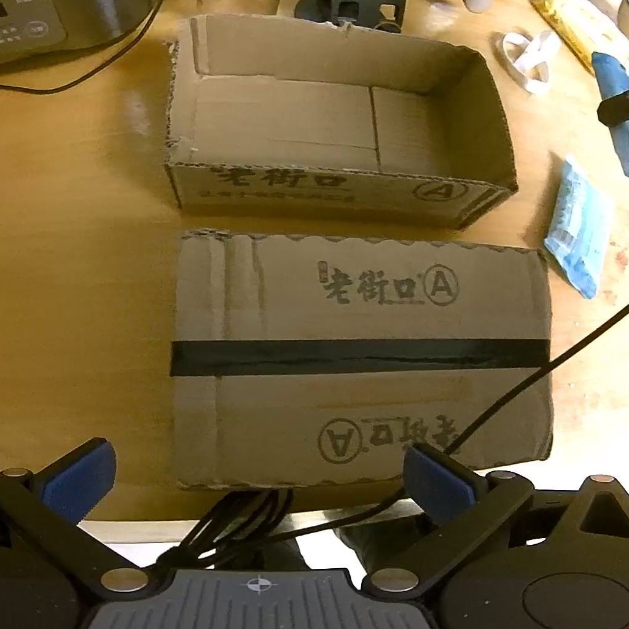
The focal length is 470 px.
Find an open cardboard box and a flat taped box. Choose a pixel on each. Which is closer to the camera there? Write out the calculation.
Open cardboard box: at (336, 109), depth ≈ 31.4 cm
Flat taped box: at (359, 355), depth ≈ 23.4 cm
Compare the depths: 23.4 < 31.4
Answer: flat taped box
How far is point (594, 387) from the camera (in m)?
0.348
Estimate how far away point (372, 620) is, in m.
0.056
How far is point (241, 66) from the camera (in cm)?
29.2
